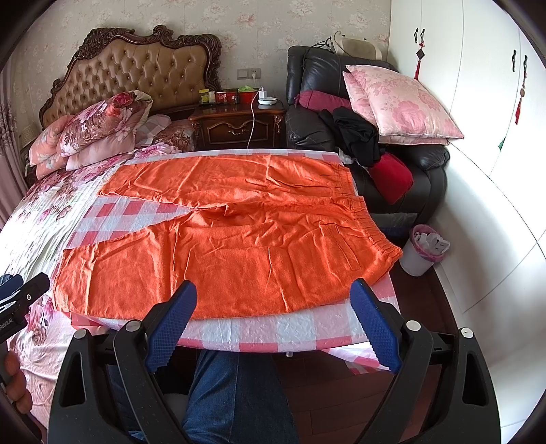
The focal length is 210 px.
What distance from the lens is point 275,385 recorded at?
0.305 m

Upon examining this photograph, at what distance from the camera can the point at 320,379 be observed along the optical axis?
0.693 metres

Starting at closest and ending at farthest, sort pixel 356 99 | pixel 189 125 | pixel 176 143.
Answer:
pixel 356 99 → pixel 176 143 → pixel 189 125

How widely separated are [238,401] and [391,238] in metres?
1.126

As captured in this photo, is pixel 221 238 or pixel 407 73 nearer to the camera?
pixel 221 238

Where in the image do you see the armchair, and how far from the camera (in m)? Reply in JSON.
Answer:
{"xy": [310, 126], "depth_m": 0.843}

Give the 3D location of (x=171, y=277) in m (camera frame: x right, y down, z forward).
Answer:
(-0.186, 0.090, 0.341)

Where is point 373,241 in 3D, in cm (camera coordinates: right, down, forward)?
(20.1, 2.9, 39.5)

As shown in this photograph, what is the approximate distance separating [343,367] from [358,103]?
1275 millimetres

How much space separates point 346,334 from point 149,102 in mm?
1699

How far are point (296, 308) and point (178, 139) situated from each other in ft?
3.909

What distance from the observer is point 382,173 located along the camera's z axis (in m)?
0.772

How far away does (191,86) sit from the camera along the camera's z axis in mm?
1206

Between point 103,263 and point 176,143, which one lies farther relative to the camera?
point 176,143

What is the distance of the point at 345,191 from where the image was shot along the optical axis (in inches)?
19.90

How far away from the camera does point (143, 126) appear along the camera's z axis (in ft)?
3.663

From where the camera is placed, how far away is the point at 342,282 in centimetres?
33.5

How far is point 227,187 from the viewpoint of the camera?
0.517 meters
